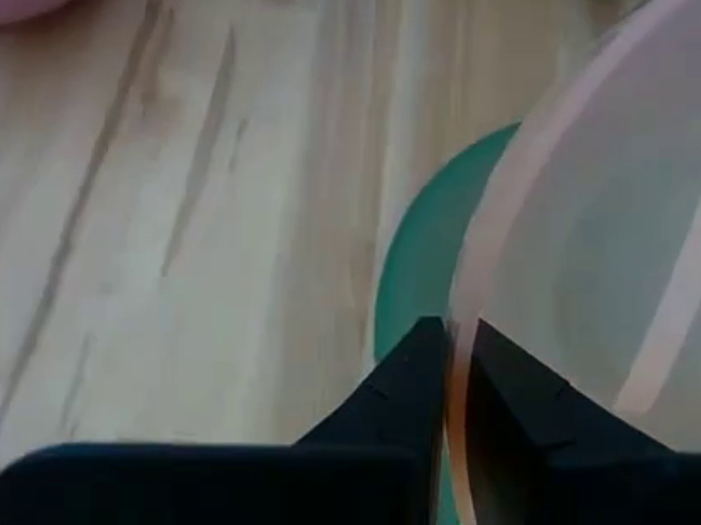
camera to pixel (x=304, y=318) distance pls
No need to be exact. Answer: It's roughly 22 cm from the lens.
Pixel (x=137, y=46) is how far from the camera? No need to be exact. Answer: It's about 26 cm away.
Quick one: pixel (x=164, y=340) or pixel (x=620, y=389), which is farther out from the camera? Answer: Pixel (x=164, y=340), it's more distant.
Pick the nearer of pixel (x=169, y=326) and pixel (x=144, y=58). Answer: It's pixel (x=169, y=326).
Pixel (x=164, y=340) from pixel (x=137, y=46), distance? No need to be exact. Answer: Close to 14 cm.
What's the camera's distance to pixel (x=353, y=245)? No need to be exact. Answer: 23 cm, roughly.
